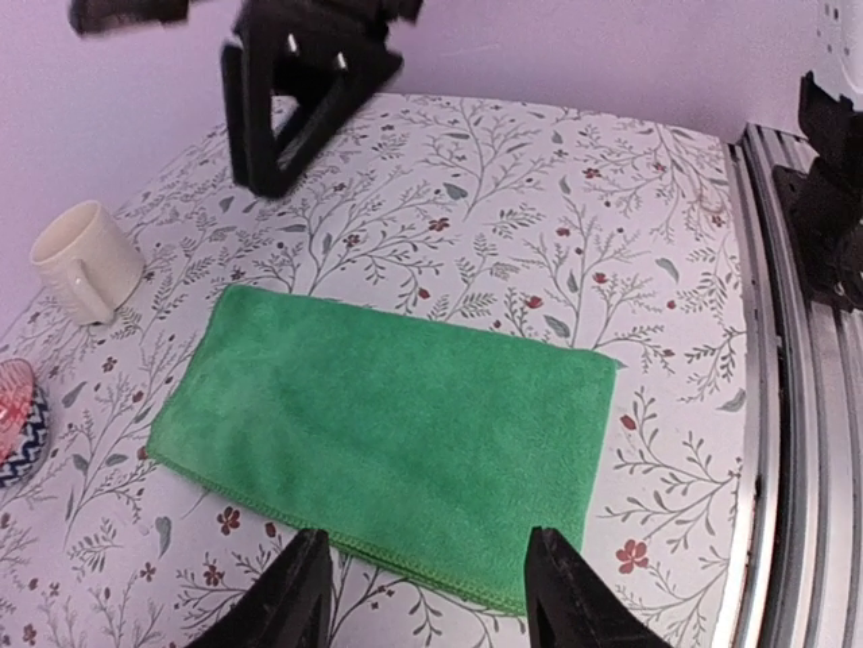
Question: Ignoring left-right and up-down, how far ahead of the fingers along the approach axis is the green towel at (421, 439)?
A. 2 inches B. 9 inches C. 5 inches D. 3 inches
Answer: C

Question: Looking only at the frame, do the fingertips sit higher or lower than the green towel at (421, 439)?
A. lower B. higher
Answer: A

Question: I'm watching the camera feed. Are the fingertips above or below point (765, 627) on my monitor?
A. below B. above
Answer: B

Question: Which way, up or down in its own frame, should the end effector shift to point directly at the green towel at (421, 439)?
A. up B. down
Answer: B

